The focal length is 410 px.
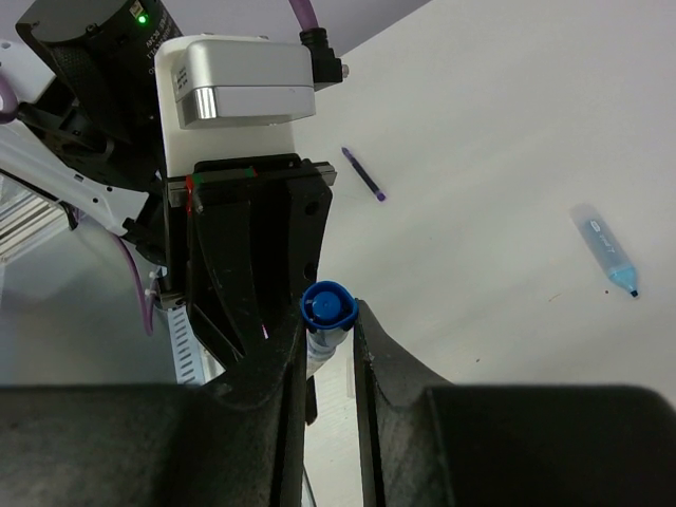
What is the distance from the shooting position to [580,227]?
0.425 metres

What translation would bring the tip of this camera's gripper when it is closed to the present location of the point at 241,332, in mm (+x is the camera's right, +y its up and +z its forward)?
(-41, -15, 39)

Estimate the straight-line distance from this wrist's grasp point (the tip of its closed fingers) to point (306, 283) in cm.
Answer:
5.7

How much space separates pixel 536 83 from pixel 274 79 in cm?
50.8

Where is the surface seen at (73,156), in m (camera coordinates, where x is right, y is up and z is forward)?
(-0.168, 0.062, 0.262)

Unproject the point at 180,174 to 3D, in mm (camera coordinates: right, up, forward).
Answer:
(-66, 34, 173)

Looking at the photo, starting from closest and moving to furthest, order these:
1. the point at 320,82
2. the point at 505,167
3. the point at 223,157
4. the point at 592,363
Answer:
the point at 320,82, the point at 223,157, the point at 592,363, the point at 505,167

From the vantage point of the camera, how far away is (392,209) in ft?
1.710

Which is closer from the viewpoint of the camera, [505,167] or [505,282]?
[505,282]

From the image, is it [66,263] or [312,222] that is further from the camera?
[66,263]

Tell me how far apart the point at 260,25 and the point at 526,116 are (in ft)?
1.445

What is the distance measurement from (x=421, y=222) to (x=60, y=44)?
0.394 m

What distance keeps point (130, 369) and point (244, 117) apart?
53.3 cm

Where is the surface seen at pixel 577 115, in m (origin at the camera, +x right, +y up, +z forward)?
(0.286, 0.165, 0.485)

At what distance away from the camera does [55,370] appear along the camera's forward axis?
0.611m

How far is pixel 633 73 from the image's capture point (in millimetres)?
484

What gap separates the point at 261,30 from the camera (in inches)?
26.43

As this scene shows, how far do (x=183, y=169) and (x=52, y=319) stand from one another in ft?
2.126

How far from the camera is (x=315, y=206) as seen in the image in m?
0.190

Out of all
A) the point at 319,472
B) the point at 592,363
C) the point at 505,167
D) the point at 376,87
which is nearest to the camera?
the point at 592,363

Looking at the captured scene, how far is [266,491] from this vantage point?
0.202 ft

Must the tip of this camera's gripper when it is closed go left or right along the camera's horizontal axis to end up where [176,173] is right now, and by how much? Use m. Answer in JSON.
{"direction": "left", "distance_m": 0.065}

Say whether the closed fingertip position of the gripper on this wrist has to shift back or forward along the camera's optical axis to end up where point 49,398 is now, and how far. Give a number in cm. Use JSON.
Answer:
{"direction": "back", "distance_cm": 11.5}

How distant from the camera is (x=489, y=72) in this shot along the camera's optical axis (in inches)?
22.12

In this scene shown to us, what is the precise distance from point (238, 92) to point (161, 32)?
0.318ft

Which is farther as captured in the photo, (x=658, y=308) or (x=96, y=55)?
(x=658, y=308)

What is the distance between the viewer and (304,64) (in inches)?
5.43
